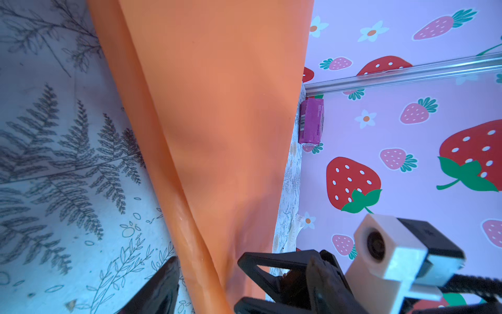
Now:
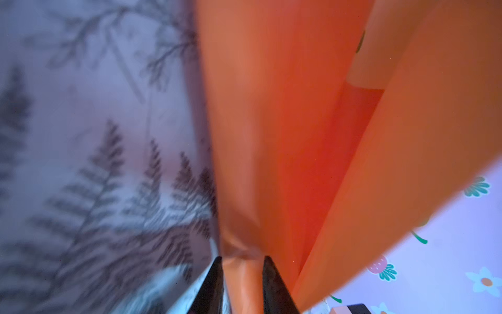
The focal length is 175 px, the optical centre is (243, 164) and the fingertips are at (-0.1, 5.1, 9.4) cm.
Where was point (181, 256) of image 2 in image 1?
[113, 188]
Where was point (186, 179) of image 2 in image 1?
[111, 132]
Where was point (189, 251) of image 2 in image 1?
[120, 187]
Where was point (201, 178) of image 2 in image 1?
[124, 134]
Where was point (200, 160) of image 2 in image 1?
[122, 121]
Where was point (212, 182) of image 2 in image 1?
[136, 140]
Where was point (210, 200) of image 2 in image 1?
[135, 153]
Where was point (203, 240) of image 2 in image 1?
[133, 183]
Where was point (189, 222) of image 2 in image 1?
[118, 164]
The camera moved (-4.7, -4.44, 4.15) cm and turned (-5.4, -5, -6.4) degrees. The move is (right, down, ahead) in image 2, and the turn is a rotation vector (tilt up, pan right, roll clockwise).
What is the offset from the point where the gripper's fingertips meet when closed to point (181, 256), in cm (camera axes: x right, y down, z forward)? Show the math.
Match in image 1: (113, 188)
Lens distortion: small
Corrected for the turn = (113, 188) rotated by (5.4, 5, 6.4) degrees = (135, 158)
Parallax in y = 158 - 256 = -98 px
Pixels from centre = 158 - 164 = -6 px
Depth = (focal length * move down - pixels from centre * move ahead) / parallax = (175 * (-4.44) - (-6) * 4.15) / (-98) = (-777 - (-24.9)) / (-98) = -752.1 / (-98) = 7.7 cm
Right of the camera ≈ -2.7 cm
Down from the camera ≈ 3.7 cm
Offset = (right, down, depth) - fingertips = (-2.7, 3.7, 7.7) - (-0.1, 5.1, 9.4) = (-2.6, -1.4, -1.7) cm
Between the fingers? no
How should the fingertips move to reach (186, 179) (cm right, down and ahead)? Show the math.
Match in image 1: (111, 132)
Lens distortion: small
Corrected for the turn = (111, 132) rotated by (5.4, 5, 6.4) degrees = (136, 104)
Parallax in y = 104 - 179 = -75 px
Pixels from centre = 104 - 164 = -60 px
Depth = (focal length * move down - pixels from centre * move ahead) / parallax = (175 * (-4.44) - (-60) * 4.15) / (-75) = (-777 - (-249)) / (-75) = -528 / (-75) = 7.0 cm
Right of the camera = (x - centre x) * depth / focal length = (186 - 243) * 7.0 / 175 = -2.3 cm
Down from the camera = (y - centre y) * depth / focal length = (179 - 164) * 7.0 / 175 = 0.6 cm
Offset = (right, down, depth) - fingertips = (-2.3, 0.6, 7.0) - (-0.1, 5.1, 9.4) = (-2.2, -4.5, -2.4) cm
Between the fingers? no
